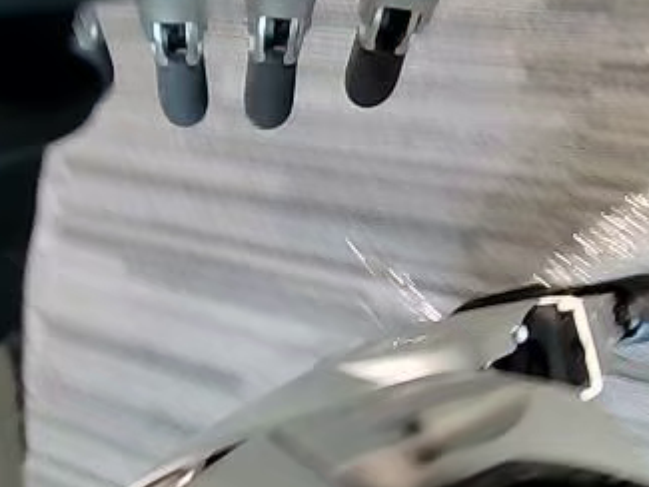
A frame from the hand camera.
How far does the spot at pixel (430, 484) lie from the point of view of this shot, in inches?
Looks like 5.0 inches.
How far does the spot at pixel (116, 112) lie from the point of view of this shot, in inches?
Looks like 27.3 inches.
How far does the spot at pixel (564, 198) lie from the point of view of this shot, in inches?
Looks like 23.0 inches.
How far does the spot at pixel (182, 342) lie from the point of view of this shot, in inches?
Looks like 26.7 inches.
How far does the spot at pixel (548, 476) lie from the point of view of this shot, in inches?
Looks like 5.2 inches.
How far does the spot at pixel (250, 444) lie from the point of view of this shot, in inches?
Looks like 5.5 inches.
